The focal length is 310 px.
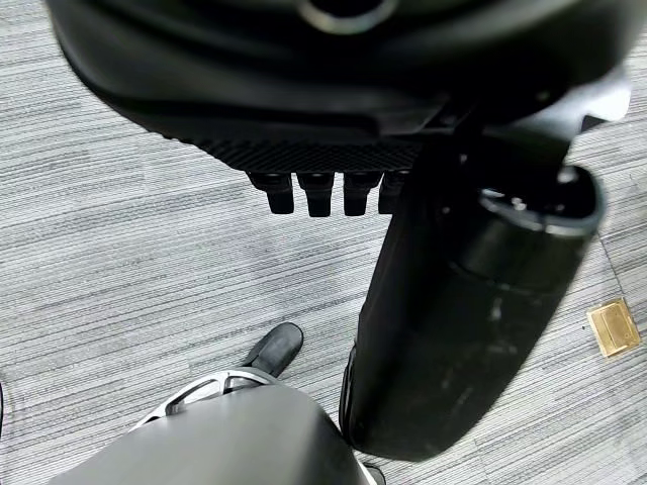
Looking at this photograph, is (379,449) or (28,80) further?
(28,80)

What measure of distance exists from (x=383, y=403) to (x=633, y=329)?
933 mm

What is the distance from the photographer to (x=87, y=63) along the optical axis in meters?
0.052

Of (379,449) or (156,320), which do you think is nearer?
(379,449)

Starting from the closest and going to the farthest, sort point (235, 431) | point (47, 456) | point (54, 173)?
1. point (235, 431)
2. point (47, 456)
3. point (54, 173)

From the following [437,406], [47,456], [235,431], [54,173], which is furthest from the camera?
[54,173]

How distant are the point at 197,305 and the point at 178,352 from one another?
88mm

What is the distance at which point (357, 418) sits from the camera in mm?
78

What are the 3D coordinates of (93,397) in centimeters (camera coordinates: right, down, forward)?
(-42.9, 25.4, 53.3)

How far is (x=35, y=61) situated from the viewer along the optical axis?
0.618 meters

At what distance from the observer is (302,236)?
63.0 cm

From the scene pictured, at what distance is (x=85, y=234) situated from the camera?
57.5cm

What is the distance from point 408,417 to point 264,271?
56.2 cm

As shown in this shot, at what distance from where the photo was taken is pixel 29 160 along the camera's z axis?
0.583 m

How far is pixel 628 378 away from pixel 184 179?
1055mm

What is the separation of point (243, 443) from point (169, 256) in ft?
1.895

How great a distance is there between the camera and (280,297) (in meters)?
0.601

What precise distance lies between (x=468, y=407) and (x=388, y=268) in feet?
0.112

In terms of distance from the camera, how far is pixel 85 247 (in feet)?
1.876

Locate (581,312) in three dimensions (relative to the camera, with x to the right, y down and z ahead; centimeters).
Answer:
(55.1, 13.6, 69.3)

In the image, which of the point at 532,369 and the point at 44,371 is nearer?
the point at 44,371

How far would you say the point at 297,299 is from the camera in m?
0.604

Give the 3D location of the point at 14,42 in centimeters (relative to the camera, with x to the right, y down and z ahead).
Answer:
(-68.1, -44.1, 61.8)
